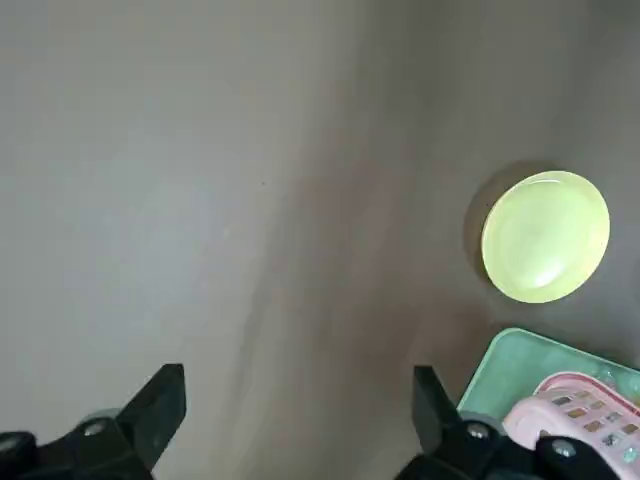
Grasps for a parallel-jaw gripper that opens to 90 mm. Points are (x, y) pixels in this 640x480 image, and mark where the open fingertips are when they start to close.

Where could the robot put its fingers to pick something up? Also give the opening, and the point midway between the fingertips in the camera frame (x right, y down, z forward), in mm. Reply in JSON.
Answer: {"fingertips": [[572, 234], [610, 222]], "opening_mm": 58, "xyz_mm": [384, -24, 546]}

